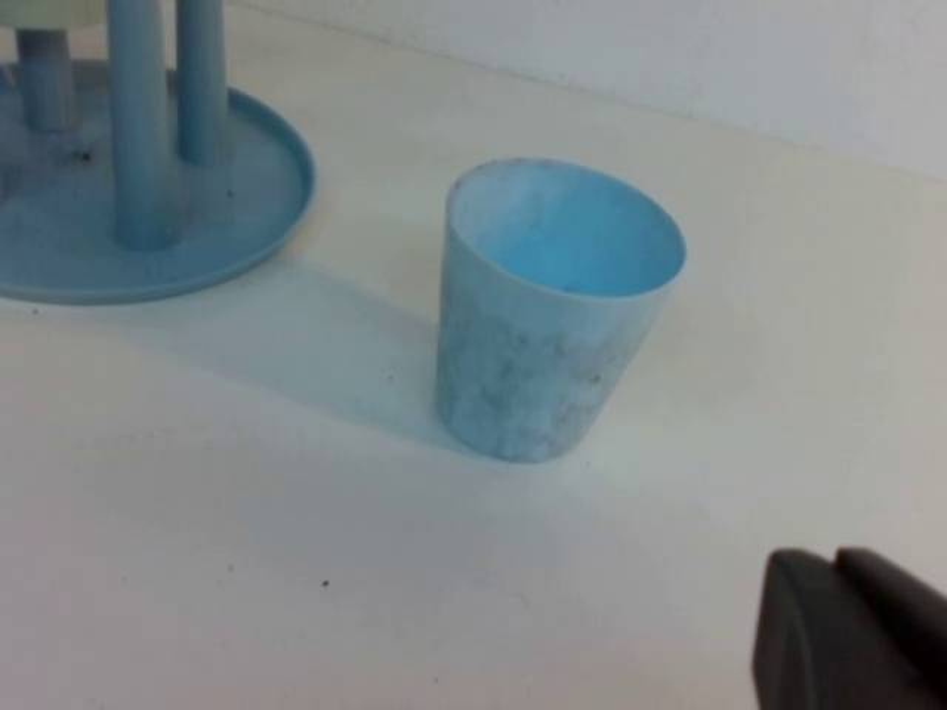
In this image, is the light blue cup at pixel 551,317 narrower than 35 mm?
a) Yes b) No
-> b
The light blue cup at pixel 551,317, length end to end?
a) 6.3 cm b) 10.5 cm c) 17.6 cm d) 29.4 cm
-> b
